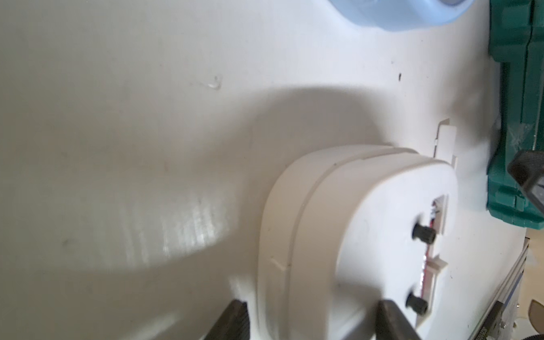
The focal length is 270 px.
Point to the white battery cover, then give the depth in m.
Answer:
(446, 142), 0.178 m

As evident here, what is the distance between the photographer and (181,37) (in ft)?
0.238

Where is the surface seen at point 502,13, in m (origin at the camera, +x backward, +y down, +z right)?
(-0.174, -0.109, 0.171)

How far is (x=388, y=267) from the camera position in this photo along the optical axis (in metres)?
0.089

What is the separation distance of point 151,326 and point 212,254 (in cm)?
2.5

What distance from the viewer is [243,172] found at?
94 millimetres

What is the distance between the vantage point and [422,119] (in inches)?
5.94

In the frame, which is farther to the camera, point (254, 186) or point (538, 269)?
point (538, 269)

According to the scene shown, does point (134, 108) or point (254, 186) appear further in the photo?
point (254, 186)

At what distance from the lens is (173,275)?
89 millimetres

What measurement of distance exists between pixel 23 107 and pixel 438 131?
0.195 m

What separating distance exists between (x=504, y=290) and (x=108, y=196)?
588 millimetres

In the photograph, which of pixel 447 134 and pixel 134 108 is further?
pixel 447 134

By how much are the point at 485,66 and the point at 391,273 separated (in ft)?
0.673

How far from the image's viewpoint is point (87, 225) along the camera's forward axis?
2.93 inches

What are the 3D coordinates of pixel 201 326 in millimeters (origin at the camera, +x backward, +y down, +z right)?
(-99, 50, -23)

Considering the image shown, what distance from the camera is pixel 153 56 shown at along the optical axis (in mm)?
71

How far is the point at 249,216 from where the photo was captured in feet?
0.326
